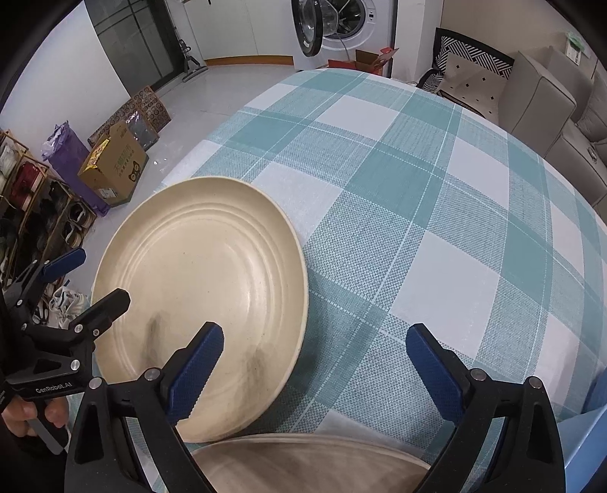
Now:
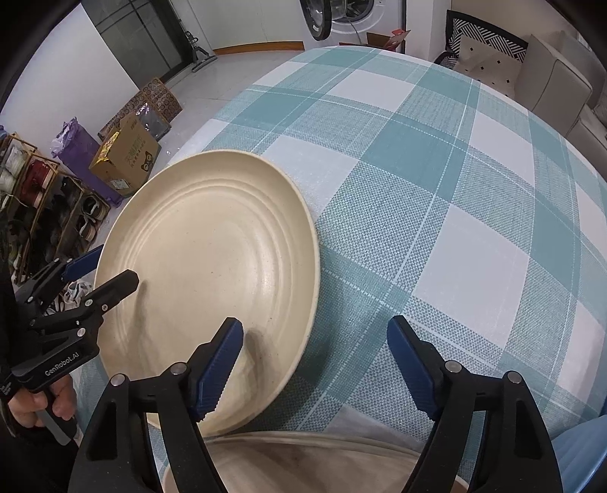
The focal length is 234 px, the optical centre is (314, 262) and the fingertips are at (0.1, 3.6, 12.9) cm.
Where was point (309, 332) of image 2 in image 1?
[300, 346]
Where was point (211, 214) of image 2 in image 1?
[206, 236]
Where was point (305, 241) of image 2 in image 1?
[293, 264]
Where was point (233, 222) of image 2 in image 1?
[226, 245]
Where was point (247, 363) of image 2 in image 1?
[243, 374]
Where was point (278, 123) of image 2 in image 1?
[269, 150]
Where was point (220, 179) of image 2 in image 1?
[213, 204]
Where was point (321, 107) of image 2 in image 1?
[309, 134]
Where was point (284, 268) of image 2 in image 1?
[275, 289]
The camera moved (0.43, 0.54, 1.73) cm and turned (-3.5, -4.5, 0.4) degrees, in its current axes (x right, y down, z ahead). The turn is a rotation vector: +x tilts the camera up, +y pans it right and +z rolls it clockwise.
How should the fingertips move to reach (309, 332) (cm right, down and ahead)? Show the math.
Match in image 1: (300, 346)
Lens distortion: small
Without the rotation = (300, 346) rotated by (3.5, 4.5, -0.4) degrees = (319, 330)
Disparity in x = 319 - 309 = 10 px
Pixels from centre = 319 - 314 = 5 px
Depth = (focal length * move right - pixels from centre * move ahead) / disparity = (234 * 0.43 - 5 * 1.73) / 10 = (100.62 - 8.65) / 10 = 91.97 / 10 = 9.2 cm
Right of the camera = (x - centre x) * depth / focal length = (309 - 314) * 9.2 / 234 = -0.2 cm
Down from the camera = (y - centre y) * depth / focal length = (332 - 262) * 9.2 / 234 = 2.8 cm
Offset = (right, down, depth) - fingertips = (-0.2, 2.8, 9.2) - (0.1, 3.6, 12.9) = (-0.3, -0.8, -3.7) cm
Is that point where the fingertips would close? maybe
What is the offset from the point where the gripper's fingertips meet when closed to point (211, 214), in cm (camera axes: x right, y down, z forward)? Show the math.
Match in image 1: (206, 236)
Lens distortion: small
Without the rotation = (206, 236) rotated by (3.5, 4.5, -0.4) degrees = (227, 223)
Disparity in x = 227 - 211 = 16 px
Pixels from centre = 227 - 314 = -87 px
Depth = (focal length * move right - pixels from centre * move ahead) / disparity = (234 * 0.43 - (-87) * 1.73) / 16 = (100.62 - (-150.51)) / 16 = 251.13 / 16 = 15.7 cm
Right of the camera ~ -7.6 cm
Down from the camera ~ -3.5 cm
Offset = (right, down, depth) - fingertips = (-7.6, -3.5, 15.7) - (0.1, 3.6, 12.9) = (-7.7, -7.1, 2.8) cm
Is that point where the fingertips would close? no
